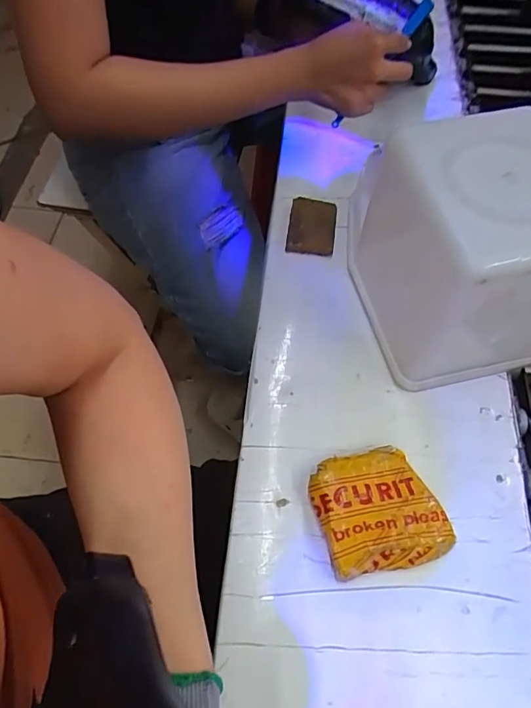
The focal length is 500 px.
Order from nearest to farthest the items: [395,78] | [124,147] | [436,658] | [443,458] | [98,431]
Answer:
1. [98,431]
2. [436,658]
3. [443,458]
4. [395,78]
5. [124,147]

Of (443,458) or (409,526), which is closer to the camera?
(409,526)

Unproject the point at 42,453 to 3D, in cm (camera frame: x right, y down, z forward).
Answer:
(-54.6, 24.5, 121.9)

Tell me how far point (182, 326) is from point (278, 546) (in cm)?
77.9

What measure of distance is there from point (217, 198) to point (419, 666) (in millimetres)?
555

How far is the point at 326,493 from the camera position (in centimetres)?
37.6

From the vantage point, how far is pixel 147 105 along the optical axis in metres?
0.517

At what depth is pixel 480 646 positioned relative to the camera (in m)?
0.345

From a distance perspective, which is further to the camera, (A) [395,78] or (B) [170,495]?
(A) [395,78]

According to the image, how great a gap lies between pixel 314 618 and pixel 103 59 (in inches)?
19.92

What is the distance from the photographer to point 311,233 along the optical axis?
0.514 meters

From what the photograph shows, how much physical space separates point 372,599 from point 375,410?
148mm

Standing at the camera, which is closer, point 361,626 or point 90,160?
point 361,626

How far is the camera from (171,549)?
263 millimetres

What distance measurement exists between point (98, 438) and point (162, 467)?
1.49 inches

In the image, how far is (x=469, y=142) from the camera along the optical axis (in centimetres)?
35.4

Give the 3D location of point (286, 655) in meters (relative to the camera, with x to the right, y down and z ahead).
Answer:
(0.015, 0.205, 0.338)

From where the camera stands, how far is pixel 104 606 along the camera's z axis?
191 mm

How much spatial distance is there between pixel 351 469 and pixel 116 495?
0.188 m

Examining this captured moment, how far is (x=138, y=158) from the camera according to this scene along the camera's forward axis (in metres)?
0.683

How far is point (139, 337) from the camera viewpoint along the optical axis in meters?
0.296

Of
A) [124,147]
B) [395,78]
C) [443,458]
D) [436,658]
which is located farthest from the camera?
[124,147]

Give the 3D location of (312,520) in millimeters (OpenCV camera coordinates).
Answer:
(36, 129, 386)
